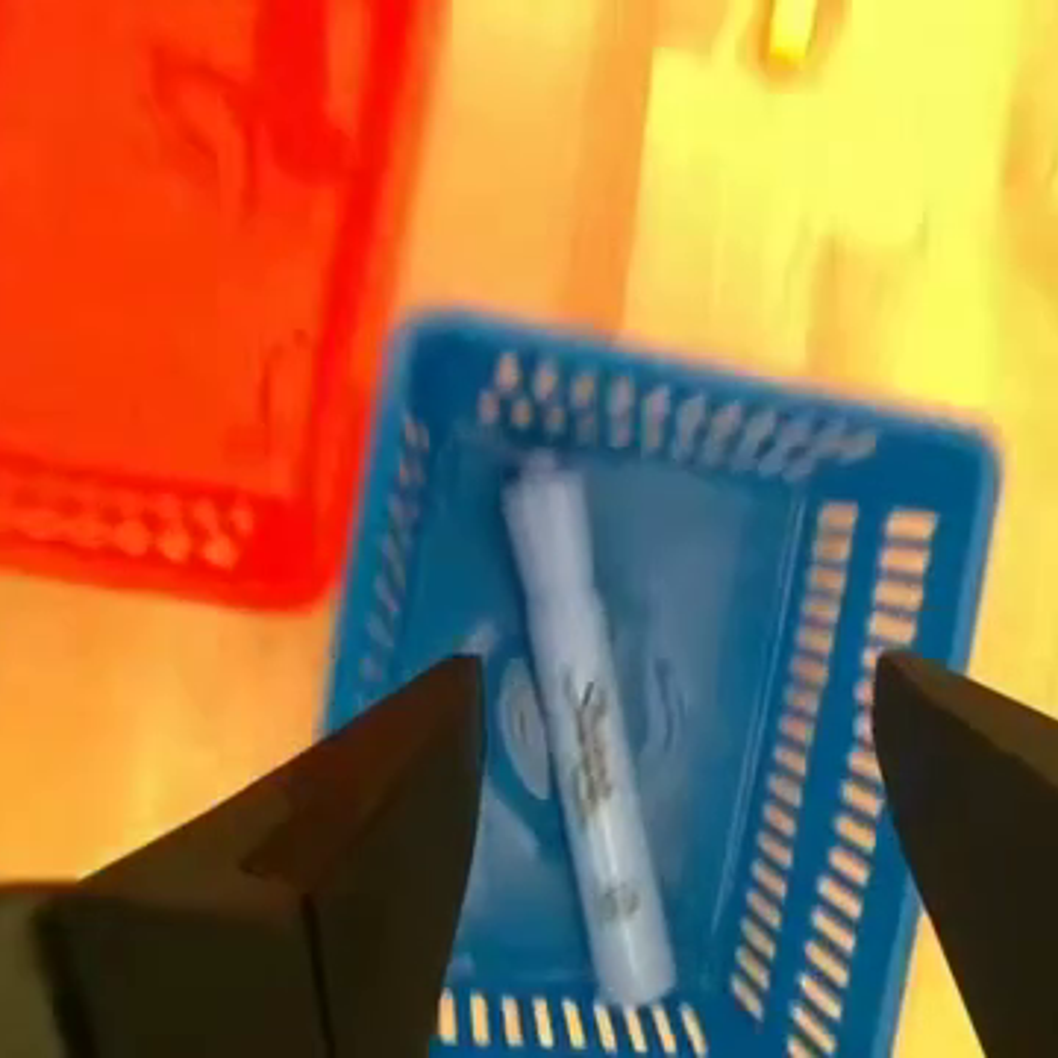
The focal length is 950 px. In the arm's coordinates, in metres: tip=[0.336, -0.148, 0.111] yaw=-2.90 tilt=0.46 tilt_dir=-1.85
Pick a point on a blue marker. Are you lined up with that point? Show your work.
Blue marker: at (580, 730)
Where the gripper would land: (543, 646)
Error right in the picture ≈ 0.009 m
Error up in the picture ≈ -0.019 m
Picture right, in the arm's axes = (cos(yaw), sin(yaw)) = (cos(-2.90), sin(-2.90)) = (-0.971, -0.239)
Picture up, in the arm's axes = (-sin(yaw), cos(yaw)) = (0.239, -0.971)
Move = error right * picture right + error up * picture up = 0.009 * (-0.971, -0.239) + (-0.019) * (0.239, -0.971) = (-0.013, 0.016) m
Target = tip + move = (0.336, -0.148) + (-0.013, 0.016) = (0.323, -0.132) m
Distance to move = sqrt((-0.013)^2 + 0.016^2) = 0.021 m
Lined up (within 0.02 m)? 0.021 >= 0.02, so no
